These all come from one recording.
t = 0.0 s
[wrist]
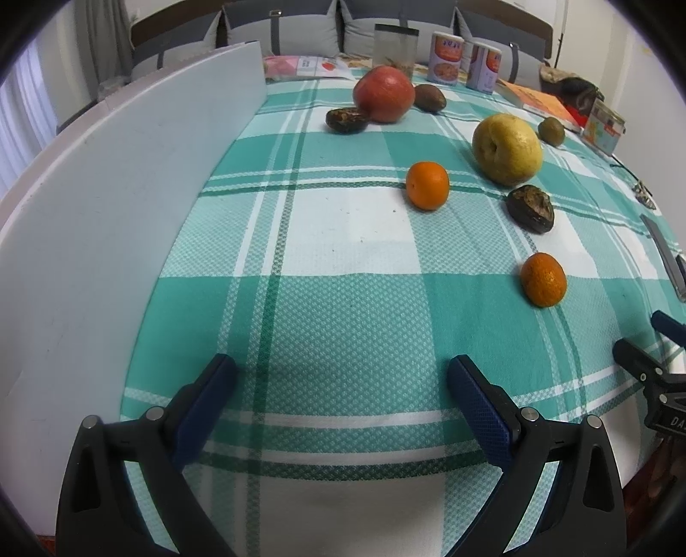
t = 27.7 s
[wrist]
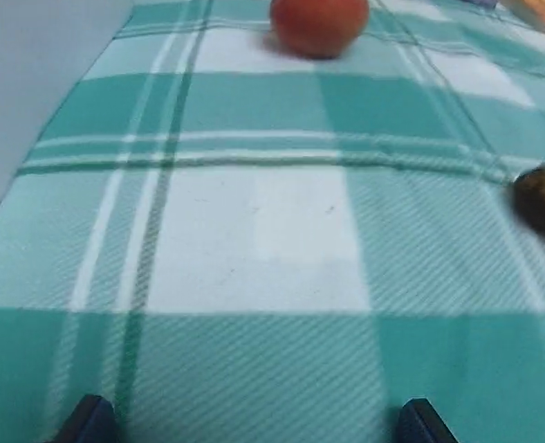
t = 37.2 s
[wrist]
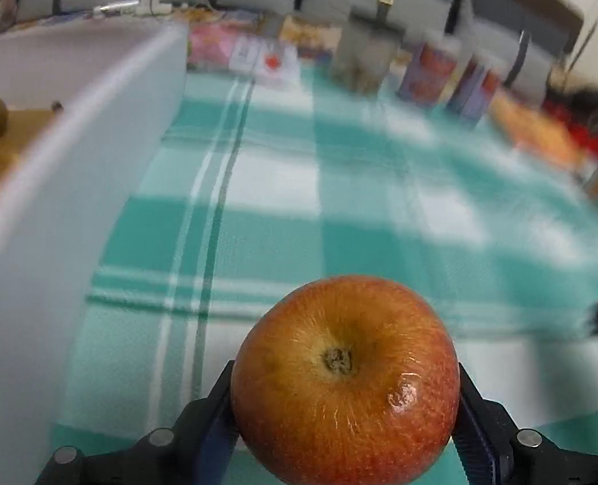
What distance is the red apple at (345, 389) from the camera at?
Somewhere near 7.3 cm.
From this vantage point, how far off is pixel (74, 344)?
Maybe 16.9 cm.
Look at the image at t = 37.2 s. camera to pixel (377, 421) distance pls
Pixel (377, 421) sits about 6.9 cm away.
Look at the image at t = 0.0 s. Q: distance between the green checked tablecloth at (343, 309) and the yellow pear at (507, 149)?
17.3 cm
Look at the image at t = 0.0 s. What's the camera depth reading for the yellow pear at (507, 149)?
Maybe 15.3 cm.
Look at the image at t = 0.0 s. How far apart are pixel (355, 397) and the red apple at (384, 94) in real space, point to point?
Somewhere around 25.7 cm.
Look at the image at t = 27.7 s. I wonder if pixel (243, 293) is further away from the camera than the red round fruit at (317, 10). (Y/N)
N
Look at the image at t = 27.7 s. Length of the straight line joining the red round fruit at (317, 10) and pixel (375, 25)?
I get 12.5 cm.
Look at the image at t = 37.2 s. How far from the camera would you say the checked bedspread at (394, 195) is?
32.0 cm or so.
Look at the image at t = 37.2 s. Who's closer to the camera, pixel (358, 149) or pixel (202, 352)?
The nearer one is pixel (202, 352).
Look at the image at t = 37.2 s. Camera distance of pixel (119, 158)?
About 21.2 cm from the camera.
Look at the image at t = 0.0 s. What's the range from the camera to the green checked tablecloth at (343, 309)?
The camera is 12.7 cm from the green checked tablecloth at (343, 309).
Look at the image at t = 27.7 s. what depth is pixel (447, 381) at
Around 12.0 cm.
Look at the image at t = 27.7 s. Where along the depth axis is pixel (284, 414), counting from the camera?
11.2 cm or so.
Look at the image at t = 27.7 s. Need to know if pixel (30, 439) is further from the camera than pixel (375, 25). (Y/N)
N
